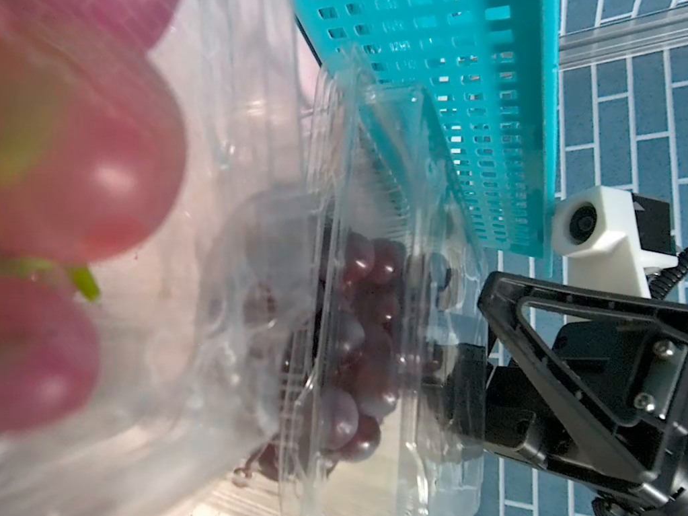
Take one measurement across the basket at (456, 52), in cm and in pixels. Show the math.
Real size ≈ 10.7 cm
Edge pixels: (317, 52), (557, 52)
Size in the image = 557 - 317 = 240 px
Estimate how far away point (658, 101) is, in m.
0.615
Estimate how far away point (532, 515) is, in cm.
60.8
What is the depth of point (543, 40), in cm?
16.4
